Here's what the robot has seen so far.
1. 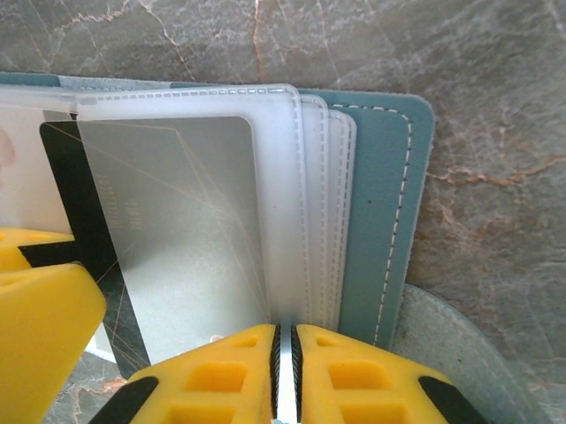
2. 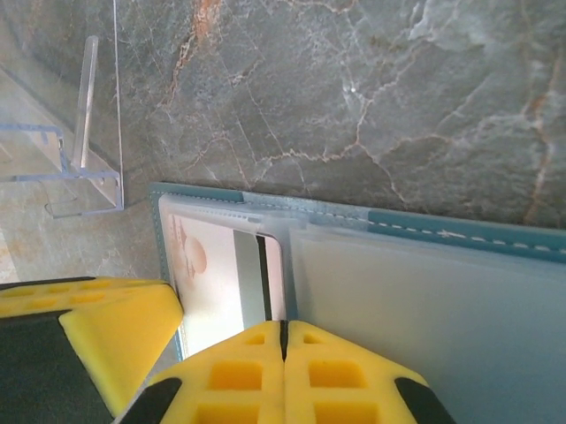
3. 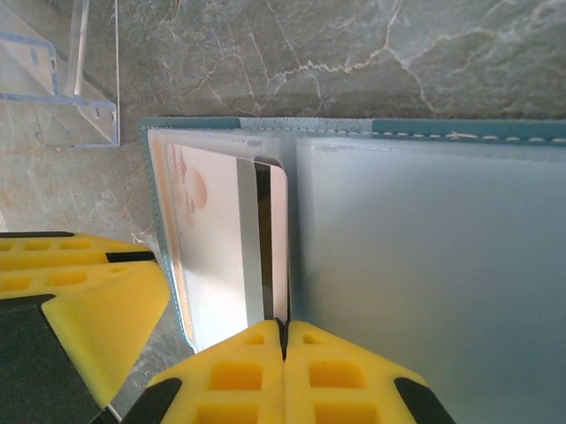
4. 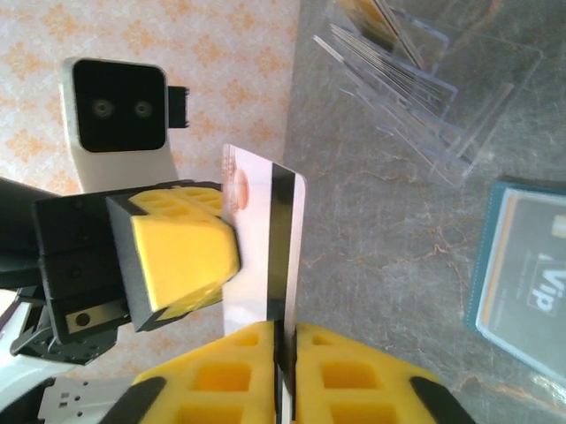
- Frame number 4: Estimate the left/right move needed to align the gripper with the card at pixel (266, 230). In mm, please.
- left 6 mm
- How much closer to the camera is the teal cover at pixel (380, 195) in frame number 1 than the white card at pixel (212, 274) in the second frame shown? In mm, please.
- 39 mm
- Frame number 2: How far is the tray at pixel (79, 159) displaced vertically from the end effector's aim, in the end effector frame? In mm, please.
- up 13 mm
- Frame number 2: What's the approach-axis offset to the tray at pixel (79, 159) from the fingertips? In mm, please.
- 118 mm
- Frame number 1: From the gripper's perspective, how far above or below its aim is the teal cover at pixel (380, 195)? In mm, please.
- up 43 mm
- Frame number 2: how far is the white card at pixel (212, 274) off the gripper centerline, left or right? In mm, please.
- left 24 mm
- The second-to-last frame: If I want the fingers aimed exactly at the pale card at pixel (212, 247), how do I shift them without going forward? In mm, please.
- left 24 mm; up 12 mm
